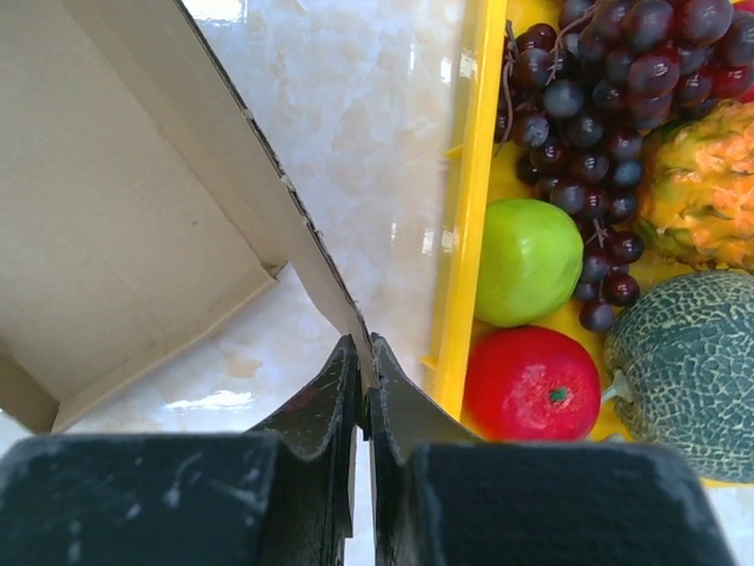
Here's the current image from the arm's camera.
Is the green fruit @ (533,247) small enough across to fit a 30 millimeters opening?
No

What is the distance between the yellow tray @ (480,177) and the box @ (132,252), measured point to point? In millimeters, please. Tell me briefly.
Roughly 187 millimeters.

What's the range from the camera to the box @ (132,252)? In millimeters, please. Tell me briefly.
Looks like 246 millimeters.

For this image, determine the depth of the yellow tray @ (480,177). In millimeters, please. Answer in a sentence.
It's 230 millimeters away.

